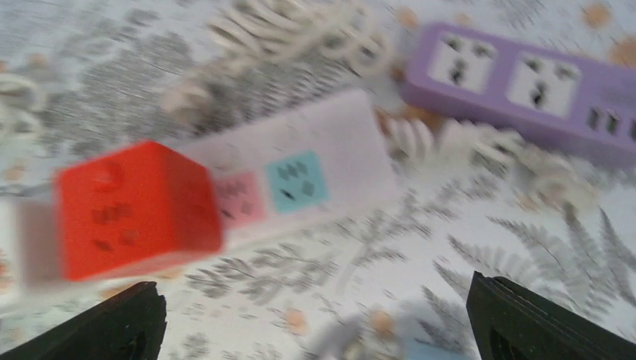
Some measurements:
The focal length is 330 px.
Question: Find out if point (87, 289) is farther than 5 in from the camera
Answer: Yes

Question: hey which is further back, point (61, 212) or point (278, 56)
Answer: point (278, 56)

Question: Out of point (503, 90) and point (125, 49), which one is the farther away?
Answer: point (125, 49)

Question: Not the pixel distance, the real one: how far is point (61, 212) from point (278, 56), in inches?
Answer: 6.7

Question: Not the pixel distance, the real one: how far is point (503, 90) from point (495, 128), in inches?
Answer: 1.0

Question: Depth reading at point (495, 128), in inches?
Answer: 8.5

